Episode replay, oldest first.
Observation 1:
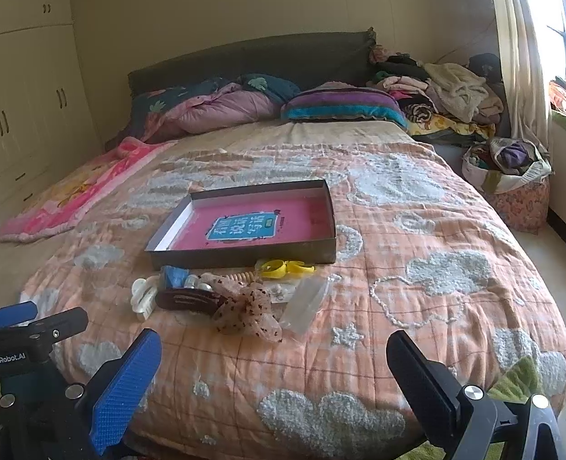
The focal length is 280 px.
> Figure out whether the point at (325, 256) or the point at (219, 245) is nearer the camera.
The point at (325, 256)
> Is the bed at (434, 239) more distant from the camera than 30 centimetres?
Yep
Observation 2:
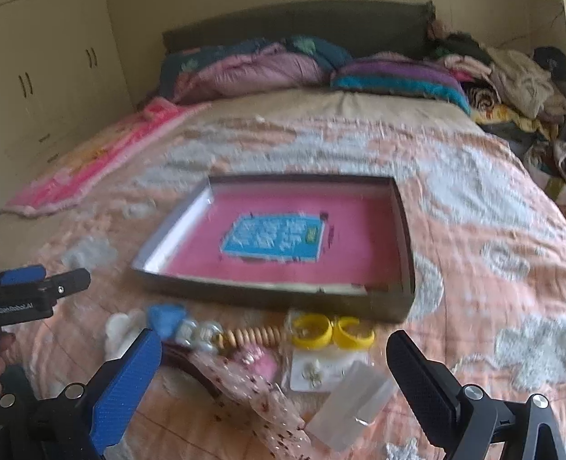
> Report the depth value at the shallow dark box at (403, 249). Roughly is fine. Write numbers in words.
Twenty-eight centimetres
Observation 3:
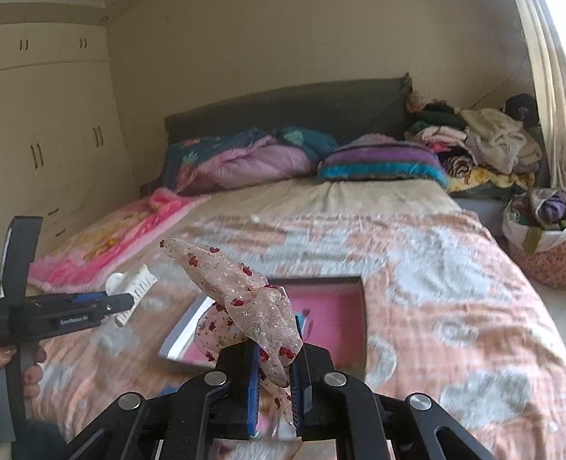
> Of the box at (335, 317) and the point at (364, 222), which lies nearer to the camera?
The box at (335, 317)
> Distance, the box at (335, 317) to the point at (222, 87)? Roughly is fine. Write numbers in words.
Two hundred forty-four centimetres
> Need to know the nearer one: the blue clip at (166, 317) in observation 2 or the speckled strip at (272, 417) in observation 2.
The speckled strip
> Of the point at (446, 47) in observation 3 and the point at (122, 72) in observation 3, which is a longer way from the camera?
The point at (122, 72) in observation 3
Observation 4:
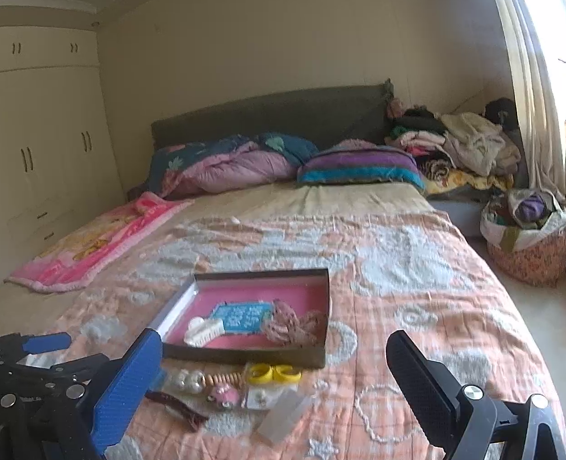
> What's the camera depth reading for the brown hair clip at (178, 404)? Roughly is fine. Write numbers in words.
Thirty-one centimetres
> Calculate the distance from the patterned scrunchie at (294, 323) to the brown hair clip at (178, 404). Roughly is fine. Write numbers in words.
Twenty-two centimetres
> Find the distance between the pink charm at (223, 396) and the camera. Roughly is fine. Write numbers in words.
Thirty-one centimetres
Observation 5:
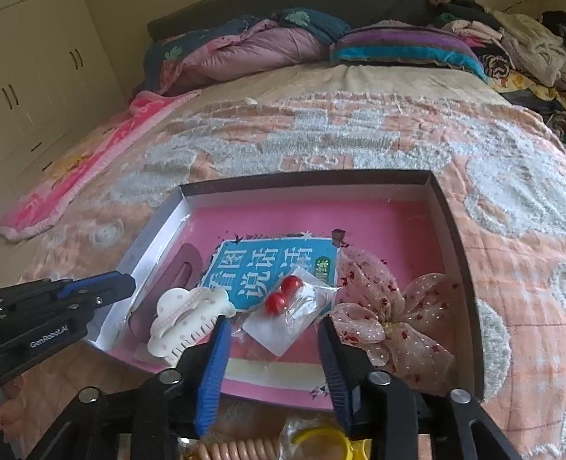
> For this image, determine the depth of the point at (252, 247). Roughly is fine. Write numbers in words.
Twenty-seven centimetres
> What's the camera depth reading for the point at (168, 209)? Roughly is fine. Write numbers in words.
Thirty-two centimetres
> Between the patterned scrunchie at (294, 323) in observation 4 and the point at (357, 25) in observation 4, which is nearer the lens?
The patterned scrunchie at (294, 323) in observation 4
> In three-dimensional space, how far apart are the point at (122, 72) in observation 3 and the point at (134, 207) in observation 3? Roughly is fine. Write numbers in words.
Two hundred centimetres
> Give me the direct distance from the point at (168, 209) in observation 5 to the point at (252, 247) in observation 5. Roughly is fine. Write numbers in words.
Thirteen centimetres
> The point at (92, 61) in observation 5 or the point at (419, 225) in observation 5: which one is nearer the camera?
The point at (419, 225) in observation 5
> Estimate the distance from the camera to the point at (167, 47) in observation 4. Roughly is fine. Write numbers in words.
Two hundred twenty-one centimetres
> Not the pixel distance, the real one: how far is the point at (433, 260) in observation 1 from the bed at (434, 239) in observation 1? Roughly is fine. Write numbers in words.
Six centimetres
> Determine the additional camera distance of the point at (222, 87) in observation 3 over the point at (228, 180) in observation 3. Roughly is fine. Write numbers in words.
Seventy-nine centimetres
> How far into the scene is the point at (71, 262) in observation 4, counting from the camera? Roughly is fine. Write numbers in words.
Eighty-seven centimetres
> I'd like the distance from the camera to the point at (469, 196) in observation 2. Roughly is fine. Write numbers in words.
Thirty-nine centimetres
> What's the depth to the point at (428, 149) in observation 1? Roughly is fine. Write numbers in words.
Eighty-one centimetres
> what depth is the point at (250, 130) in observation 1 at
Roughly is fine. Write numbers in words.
One hundred thirty-five centimetres
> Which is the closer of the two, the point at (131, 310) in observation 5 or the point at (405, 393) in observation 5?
The point at (405, 393) in observation 5
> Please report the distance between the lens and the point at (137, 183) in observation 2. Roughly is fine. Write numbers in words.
Fifty-eight centimetres
